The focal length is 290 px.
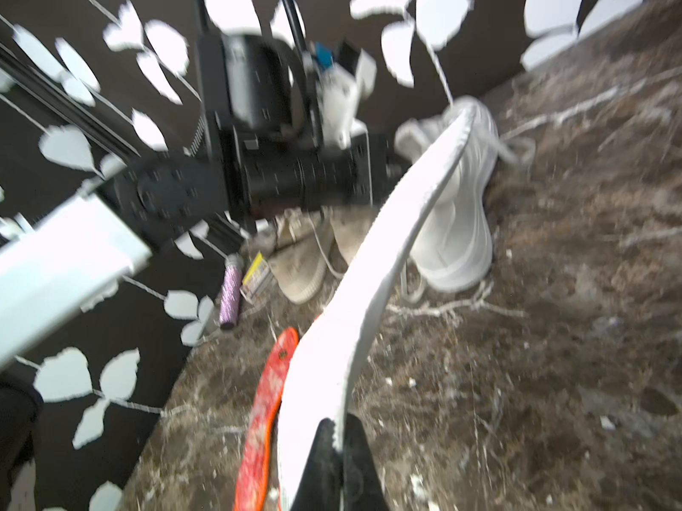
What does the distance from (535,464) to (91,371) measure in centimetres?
79.5

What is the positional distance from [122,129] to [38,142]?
16.5 centimetres

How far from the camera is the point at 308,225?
1.694 ft

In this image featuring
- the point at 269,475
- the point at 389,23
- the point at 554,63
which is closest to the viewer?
the point at 269,475

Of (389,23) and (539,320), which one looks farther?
(389,23)

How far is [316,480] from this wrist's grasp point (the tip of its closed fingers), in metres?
0.03

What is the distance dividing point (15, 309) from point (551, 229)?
443mm

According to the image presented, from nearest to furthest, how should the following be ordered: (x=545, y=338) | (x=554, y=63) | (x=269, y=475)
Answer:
(x=545, y=338) < (x=269, y=475) < (x=554, y=63)

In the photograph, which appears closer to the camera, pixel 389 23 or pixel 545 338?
pixel 545 338

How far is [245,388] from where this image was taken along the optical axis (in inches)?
19.01

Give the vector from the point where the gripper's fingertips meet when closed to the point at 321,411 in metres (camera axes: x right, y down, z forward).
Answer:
(-0.005, -0.011, -0.012)

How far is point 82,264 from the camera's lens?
0.622 ft

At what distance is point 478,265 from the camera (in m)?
0.30

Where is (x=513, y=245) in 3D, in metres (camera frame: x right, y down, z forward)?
(0.184, -0.009, 0.310)

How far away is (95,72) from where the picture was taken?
2.037 feet

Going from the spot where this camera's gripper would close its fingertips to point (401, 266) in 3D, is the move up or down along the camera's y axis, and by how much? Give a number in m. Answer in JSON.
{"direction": "up", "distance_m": 0.049}

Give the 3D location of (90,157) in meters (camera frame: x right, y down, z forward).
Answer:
(-0.606, -0.221, 0.687)

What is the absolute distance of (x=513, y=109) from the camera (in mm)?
427

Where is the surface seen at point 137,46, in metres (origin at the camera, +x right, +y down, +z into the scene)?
(-0.398, -0.380, 0.562)

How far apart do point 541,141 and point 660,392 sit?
27.9 cm

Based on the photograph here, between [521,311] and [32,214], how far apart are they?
0.88 metres

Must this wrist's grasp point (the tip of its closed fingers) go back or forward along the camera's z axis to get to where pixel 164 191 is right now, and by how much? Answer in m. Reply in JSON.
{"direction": "forward", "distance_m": 0.100}

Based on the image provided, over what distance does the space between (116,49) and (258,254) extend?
0.48 meters

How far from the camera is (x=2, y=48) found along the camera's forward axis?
618 mm

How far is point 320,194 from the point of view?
26.1 cm

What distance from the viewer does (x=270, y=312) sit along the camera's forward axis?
0.56m

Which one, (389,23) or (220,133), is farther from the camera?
(389,23)
